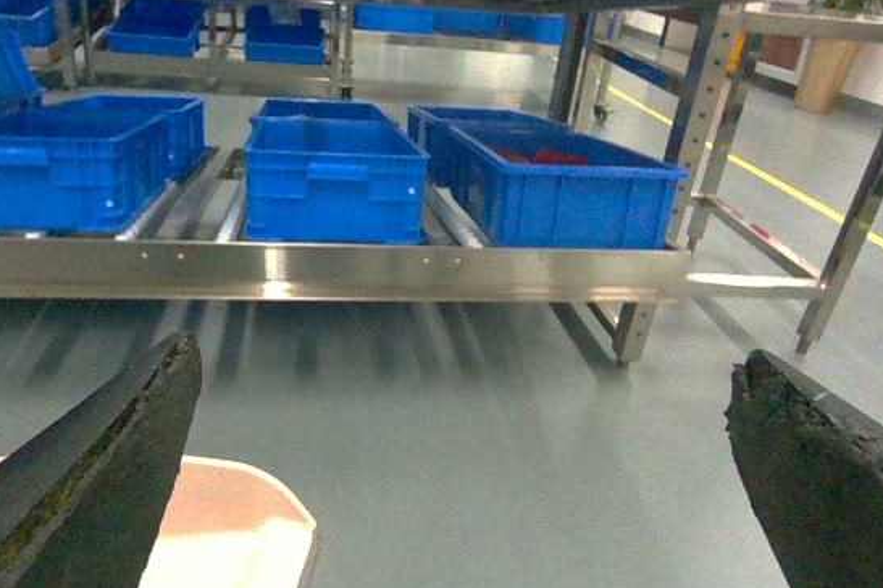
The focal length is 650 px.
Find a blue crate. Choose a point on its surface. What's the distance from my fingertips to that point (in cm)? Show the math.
Where the fingertips would meet: pixel (448, 380), depth ≈ 10.1 cm
Blue crate: pixel (328, 180), depth ≈ 115.9 cm
Forward = object depth − fingertip depth = 115.9 − 10.1 = 105.8 cm
Right of the fingertips ≈ -12.0 cm
Down from the fingertips ≈ -11.7 cm
Total distance = √(forward² + right² + down²) = √(105.8² + (-12.0)² + (-11.7)²) = 107.1 cm
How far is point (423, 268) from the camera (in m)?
1.161
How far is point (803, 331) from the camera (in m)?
1.637
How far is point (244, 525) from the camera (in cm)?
25.5
